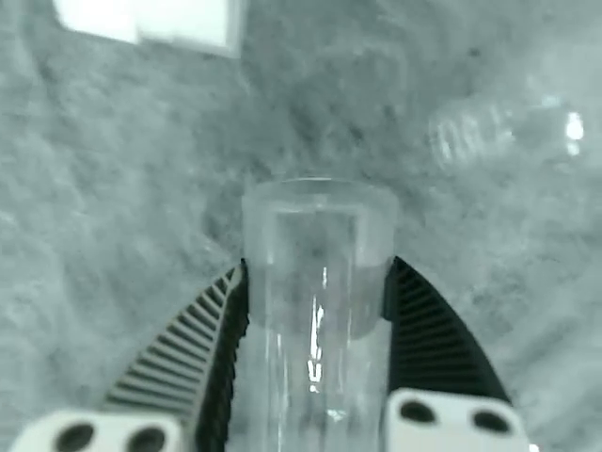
Query: Report the depth value at the surface at <201, 348>. [centimeters]
Result: 9.7
Query: The surface at <195, 365>: less than 15 cm from camera? True or false?
Result: True
Query: The surface at <415, 402> — depth? [centimeters]
Result: 7.6
